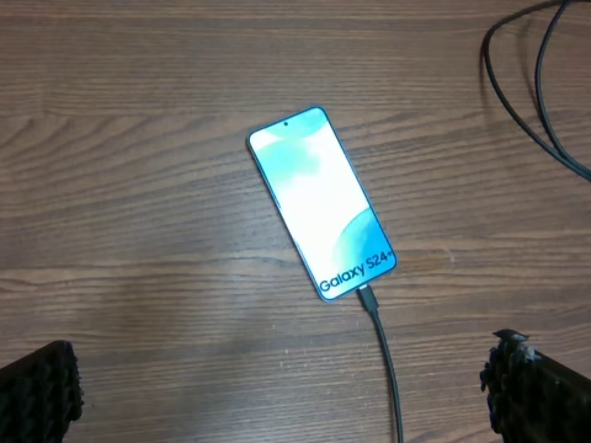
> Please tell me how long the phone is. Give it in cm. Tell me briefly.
It comes to about 15.7 centimetres.
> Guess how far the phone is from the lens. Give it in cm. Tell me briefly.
The depth is 34.3 centimetres.
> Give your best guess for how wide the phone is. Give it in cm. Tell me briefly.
It measures about 7.5 centimetres.
